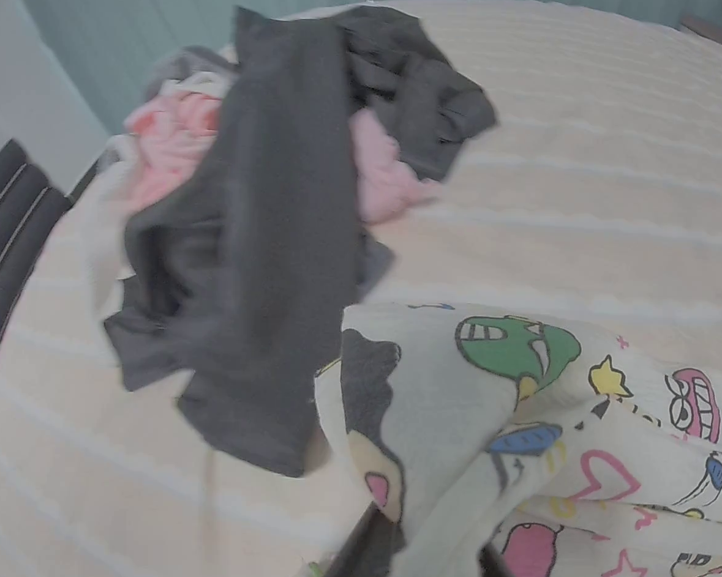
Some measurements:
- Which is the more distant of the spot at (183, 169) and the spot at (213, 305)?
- Probably the spot at (183, 169).
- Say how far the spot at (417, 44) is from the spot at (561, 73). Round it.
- Best guess: 25 centimeters.
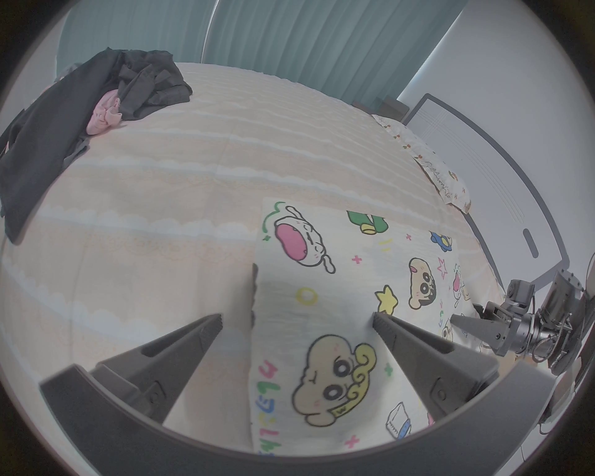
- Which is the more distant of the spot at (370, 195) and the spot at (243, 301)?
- Probably the spot at (370, 195).
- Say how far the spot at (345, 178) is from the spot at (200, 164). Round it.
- Best guess: 20 centimeters.
